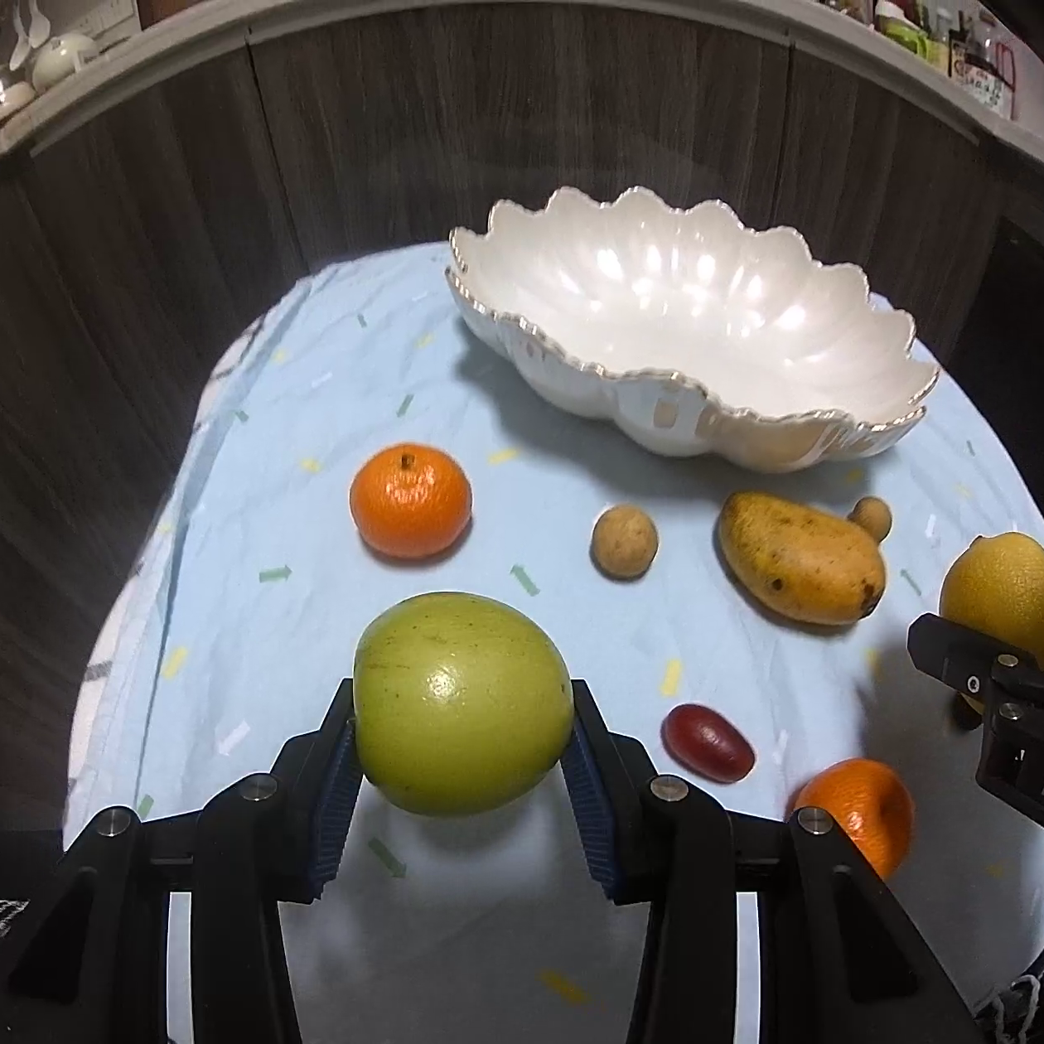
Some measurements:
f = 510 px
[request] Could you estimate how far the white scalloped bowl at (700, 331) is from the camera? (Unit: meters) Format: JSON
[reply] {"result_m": 0.282}
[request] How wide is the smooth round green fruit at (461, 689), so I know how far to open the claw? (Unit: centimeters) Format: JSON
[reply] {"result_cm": 4.1}
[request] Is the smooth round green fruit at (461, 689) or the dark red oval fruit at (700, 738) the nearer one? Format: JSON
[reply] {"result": "smooth round green fruit"}
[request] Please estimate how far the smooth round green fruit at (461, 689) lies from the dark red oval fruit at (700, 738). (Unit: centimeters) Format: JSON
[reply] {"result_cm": 9.7}
